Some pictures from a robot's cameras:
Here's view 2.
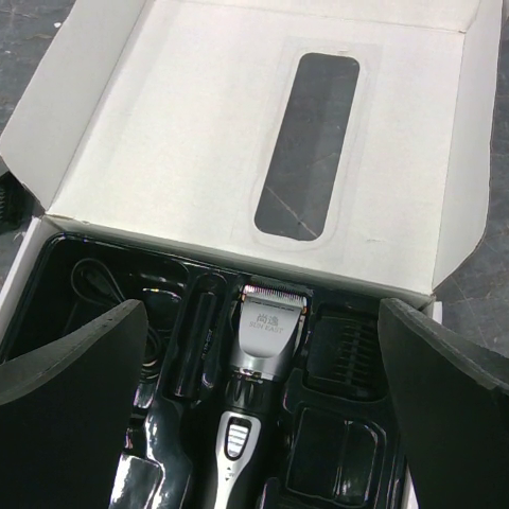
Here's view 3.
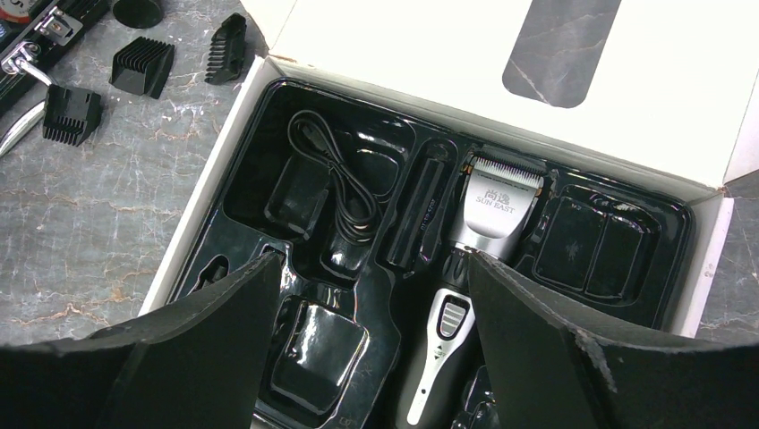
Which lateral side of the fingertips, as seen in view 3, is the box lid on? right
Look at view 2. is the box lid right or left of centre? left
